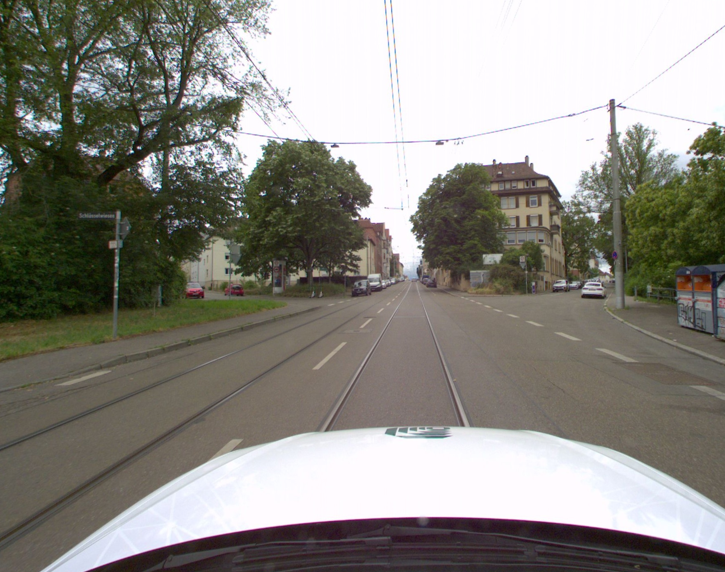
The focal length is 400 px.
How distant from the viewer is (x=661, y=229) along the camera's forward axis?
648 inches

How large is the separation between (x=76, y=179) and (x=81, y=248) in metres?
3.53

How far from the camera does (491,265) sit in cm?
4424

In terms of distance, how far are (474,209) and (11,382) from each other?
166ft

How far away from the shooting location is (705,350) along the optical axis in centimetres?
799

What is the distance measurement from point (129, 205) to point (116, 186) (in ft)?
4.52

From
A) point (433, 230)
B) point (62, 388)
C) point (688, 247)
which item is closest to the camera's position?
point (62, 388)

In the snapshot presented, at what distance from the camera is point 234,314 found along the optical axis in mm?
17294

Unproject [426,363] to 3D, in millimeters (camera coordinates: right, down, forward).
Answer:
(1214, 1395, 7187)

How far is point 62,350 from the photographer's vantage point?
9.37m

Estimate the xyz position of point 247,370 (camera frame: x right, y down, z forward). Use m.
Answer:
(-1.96, 1.47, 7.42)

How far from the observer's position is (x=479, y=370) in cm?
653

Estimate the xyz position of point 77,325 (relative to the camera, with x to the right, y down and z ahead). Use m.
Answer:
(-8.29, 1.15, 13.05)

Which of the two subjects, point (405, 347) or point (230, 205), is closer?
point (405, 347)

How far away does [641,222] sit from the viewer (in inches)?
734

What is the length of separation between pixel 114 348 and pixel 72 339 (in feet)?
4.92

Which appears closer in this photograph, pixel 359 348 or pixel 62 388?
pixel 62 388

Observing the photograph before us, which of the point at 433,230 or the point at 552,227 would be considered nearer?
the point at 433,230

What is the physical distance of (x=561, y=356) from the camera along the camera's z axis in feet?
25.4

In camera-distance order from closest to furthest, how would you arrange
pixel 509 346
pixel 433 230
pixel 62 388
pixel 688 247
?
1. pixel 62 388
2. pixel 509 346
3. pixel 688 247
4. pixel 433 230

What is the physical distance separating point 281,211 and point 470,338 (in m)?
30.6

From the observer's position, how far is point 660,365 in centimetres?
689

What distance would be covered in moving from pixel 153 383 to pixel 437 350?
17.2 ft
